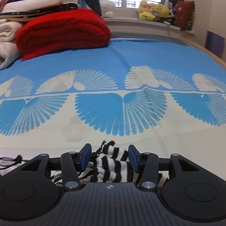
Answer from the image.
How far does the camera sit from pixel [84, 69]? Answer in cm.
49.5 cm
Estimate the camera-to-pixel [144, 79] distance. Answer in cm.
43.7 cm
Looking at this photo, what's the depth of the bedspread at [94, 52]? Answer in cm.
65.0 cm
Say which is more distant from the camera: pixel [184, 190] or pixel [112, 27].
pixel [112, 27]
